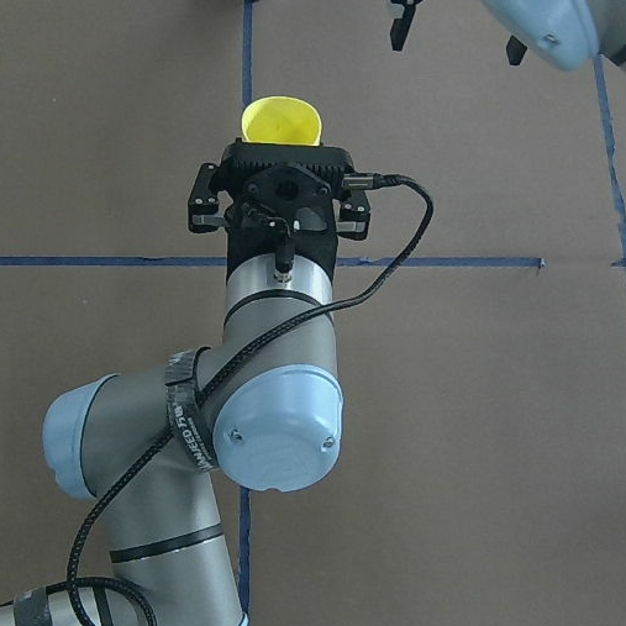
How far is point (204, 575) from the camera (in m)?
0.538
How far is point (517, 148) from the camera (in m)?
0.944
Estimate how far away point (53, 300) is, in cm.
88.5
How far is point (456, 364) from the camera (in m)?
0.859
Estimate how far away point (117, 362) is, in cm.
85.8
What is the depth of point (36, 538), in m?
0.794
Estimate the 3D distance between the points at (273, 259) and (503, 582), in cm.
40.7
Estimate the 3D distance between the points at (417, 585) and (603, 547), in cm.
17.6
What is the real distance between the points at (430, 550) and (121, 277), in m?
0.409
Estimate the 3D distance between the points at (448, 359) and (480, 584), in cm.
21.9
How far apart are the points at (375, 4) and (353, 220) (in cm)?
47.8
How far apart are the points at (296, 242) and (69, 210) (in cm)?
41.9
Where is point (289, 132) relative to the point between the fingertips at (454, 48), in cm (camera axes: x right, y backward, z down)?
-12.4, -4.5, 5.1
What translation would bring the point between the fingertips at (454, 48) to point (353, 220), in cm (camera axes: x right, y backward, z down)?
-7.5, -1.4, 12.7
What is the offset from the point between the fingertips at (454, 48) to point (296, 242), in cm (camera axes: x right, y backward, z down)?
-12.2, 7.3, 15.7
